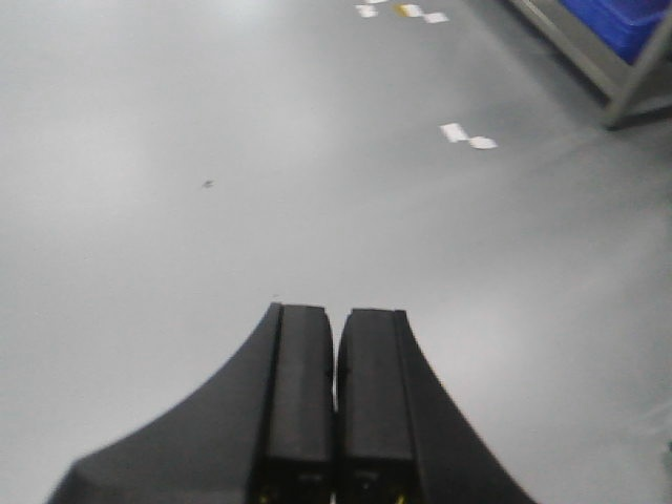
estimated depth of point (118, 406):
1.04 m.
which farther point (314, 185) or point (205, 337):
Point (314, 185).
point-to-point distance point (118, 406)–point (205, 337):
0.21 m.
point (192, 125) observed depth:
1.45 m.
